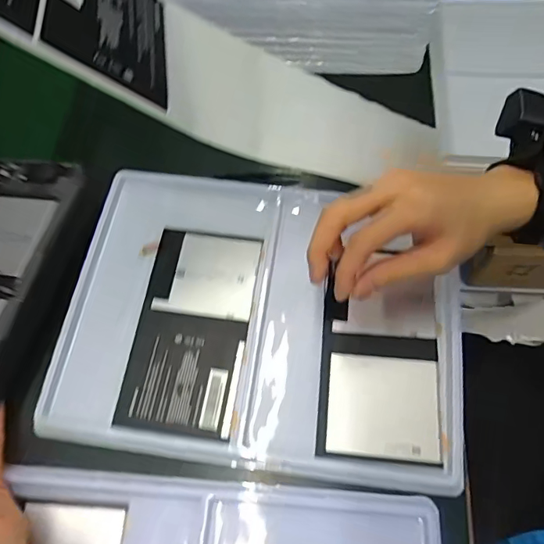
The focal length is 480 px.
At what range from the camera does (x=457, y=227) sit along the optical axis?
312 mm

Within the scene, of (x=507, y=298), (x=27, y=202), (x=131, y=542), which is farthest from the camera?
(x=507, y=298)

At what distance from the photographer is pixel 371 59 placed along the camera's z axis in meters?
0.513

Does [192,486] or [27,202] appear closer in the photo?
[192,486]

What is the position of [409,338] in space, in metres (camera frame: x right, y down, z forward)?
(0.111, 0.054, 0.388)

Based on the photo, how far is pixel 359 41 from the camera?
0.496 m

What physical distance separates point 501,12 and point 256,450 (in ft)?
2.429

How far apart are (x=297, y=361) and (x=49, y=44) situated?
268mm

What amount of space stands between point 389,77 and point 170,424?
425 mm

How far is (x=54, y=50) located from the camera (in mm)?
234

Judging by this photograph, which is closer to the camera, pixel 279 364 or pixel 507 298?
pixel 279 364

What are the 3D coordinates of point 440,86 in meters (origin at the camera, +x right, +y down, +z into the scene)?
(0.246, -0.271, 0.699)

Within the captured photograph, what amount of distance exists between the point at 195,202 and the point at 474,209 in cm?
24.5

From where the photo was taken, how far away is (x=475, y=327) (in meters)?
1.051

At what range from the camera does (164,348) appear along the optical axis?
390 mm

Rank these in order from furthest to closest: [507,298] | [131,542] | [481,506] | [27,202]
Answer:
[507,298], [27,202], [481,506], [131,542]

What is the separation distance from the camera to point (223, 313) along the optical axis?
1.315ft

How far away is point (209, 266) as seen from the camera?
0.423 metres

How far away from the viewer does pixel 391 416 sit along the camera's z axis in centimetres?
44.4

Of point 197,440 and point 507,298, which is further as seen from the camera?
point 507,298

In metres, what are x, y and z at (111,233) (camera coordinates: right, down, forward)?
(-0.145, -0.035, 0.431)

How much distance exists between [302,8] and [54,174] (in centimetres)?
28.6

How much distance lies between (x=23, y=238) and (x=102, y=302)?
8.3 centimetres
